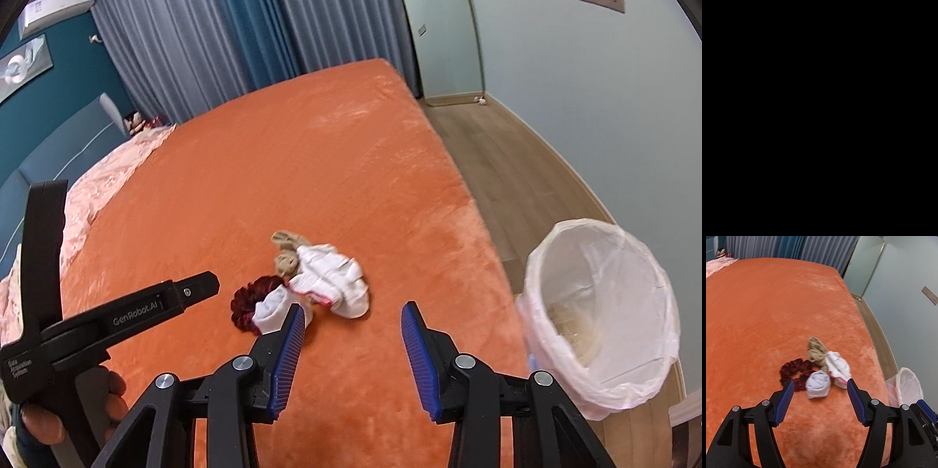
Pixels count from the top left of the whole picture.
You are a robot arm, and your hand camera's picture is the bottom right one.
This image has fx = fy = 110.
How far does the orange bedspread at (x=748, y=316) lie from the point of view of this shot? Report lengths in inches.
About 12.3 inches
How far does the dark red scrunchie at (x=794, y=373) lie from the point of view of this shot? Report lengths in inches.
About 10.2 inches
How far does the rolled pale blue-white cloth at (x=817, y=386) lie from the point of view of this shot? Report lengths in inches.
About 8.0 inches
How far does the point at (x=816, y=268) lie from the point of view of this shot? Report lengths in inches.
About 34.4 inches
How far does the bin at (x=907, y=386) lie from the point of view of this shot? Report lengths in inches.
About 16.0 inches
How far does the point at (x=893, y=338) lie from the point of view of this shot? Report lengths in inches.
About 45.3 inches
